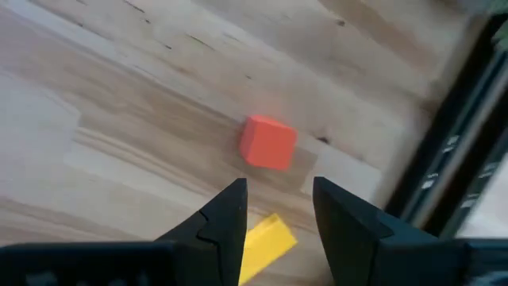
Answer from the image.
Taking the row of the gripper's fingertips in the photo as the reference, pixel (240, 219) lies below it.
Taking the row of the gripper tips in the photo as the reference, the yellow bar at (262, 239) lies below it.
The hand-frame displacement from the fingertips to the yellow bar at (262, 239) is 0.8 centimetres left, 8.8 centimetres down and 7.0 centimetres forward.
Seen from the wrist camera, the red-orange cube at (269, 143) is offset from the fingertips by 0.4 centimetres left.
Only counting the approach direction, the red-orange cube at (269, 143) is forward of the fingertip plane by 6.5 centimetres.
